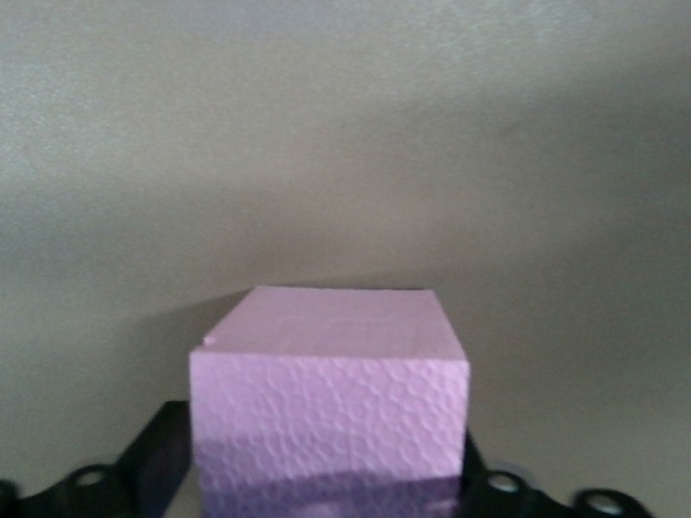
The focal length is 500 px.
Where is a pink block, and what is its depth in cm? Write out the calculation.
Pixel: (329, 392)
Opposite edges: (193, 419), (465, 419)
Apparent span = 465 - 193 = 272 px
Actual span: about 6.2 cm
Depth = focal length * actual span / apparent span = 500 * 6.2 / 272 = 11.4 cm
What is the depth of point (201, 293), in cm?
16.4
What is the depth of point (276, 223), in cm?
16.0
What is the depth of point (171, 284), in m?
0.162
